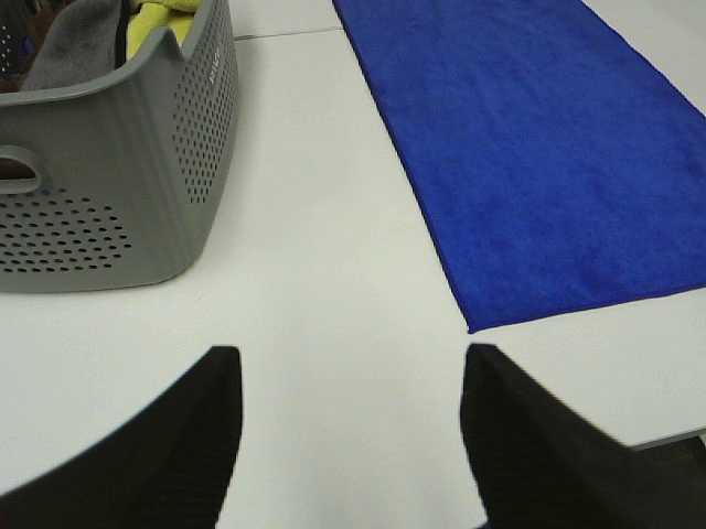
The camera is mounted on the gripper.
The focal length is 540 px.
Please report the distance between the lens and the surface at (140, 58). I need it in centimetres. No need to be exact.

The camera is separated from the surface at (140, 58) by 33 cm.

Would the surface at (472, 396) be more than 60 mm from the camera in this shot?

yes

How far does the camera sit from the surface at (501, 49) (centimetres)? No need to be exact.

The depth of the surface at (501, 49) is 67 cm.

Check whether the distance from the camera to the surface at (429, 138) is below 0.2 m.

no

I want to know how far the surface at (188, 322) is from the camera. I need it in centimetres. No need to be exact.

The surface at (188, 322) appears at a camera distance of 42 cm.

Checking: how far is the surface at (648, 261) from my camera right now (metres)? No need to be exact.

Measured from the camera, the surface at (648, 261) is 0.46 m away.

